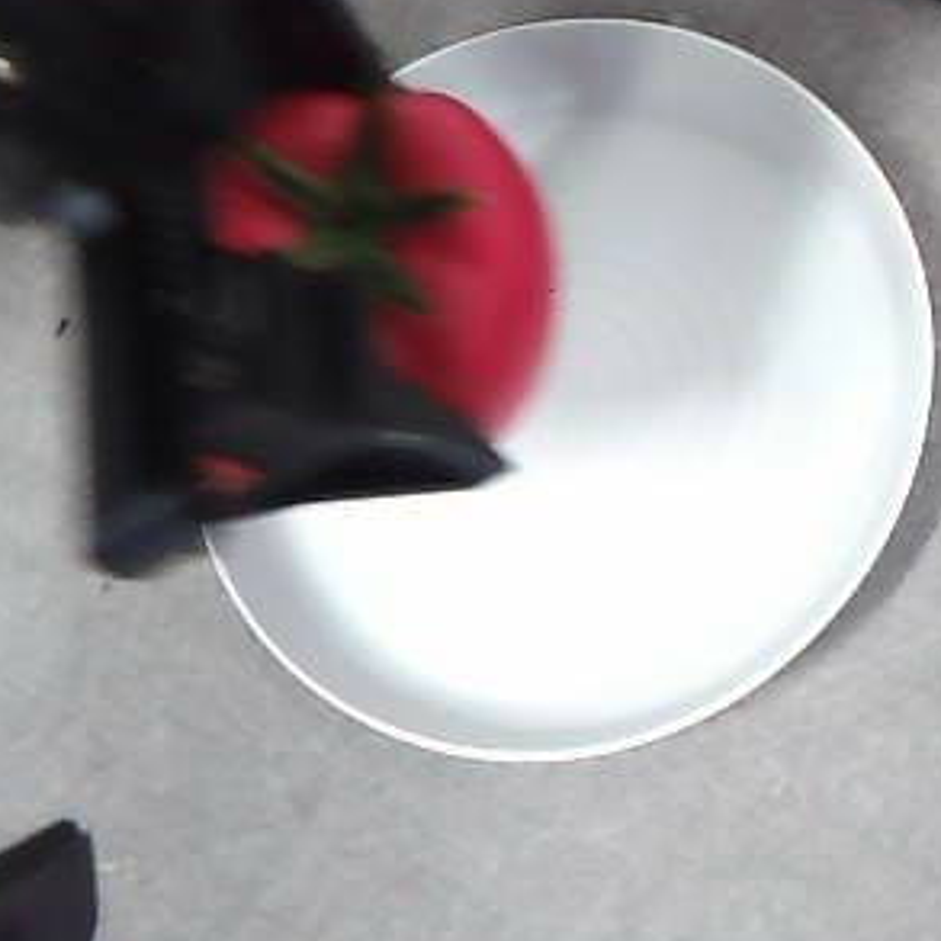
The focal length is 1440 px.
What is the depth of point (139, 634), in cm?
37.6
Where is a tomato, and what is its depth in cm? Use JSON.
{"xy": [396, 184], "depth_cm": 22.9}
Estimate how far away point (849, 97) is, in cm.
36.3
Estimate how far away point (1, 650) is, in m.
0.384
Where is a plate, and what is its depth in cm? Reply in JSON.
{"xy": [711, 448], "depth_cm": 34.6}
